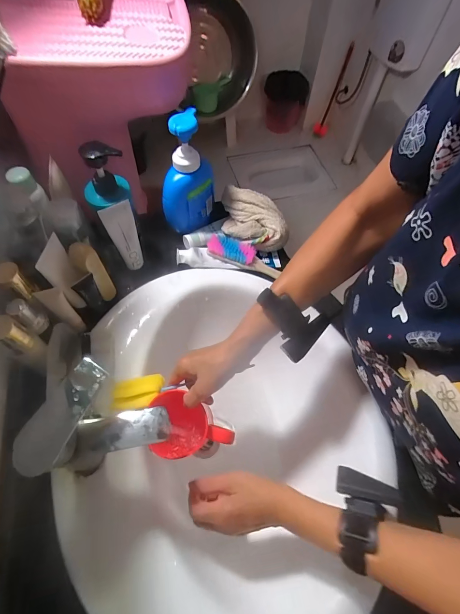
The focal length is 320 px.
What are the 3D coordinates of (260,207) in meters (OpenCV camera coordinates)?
(0.056, -0.185, 0.588)

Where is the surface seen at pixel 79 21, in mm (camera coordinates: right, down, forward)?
(-205, -389, 416)

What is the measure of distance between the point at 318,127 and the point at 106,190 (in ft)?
7.197

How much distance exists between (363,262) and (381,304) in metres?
0.087

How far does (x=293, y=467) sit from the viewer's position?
0.512m

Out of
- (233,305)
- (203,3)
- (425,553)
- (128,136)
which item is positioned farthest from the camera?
(203,3)

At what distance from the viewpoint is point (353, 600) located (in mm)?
375

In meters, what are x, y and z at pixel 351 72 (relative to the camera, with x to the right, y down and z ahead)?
(0.727, -1.410, 1.902)

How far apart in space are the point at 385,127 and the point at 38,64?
5.867ft

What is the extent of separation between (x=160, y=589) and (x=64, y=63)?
659mm

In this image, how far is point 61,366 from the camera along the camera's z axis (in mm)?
434

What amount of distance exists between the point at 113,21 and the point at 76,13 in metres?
0.053

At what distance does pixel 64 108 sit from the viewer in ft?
1.481

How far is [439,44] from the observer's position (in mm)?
1359

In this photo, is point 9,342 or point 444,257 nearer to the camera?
point 444,257

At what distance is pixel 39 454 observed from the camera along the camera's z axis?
0.989ft

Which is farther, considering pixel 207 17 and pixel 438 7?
pixel 207 17

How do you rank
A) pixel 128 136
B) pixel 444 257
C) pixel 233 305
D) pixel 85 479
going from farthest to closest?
pixel 128 136 → pixel 233 305 → pixel 85 479 → pixel 444 257

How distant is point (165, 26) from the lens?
1.470 ft

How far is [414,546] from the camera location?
304mm

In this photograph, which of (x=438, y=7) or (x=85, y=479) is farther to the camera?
(x=438, y=7)

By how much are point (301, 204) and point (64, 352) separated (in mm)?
1716

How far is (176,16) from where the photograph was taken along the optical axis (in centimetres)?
46.5
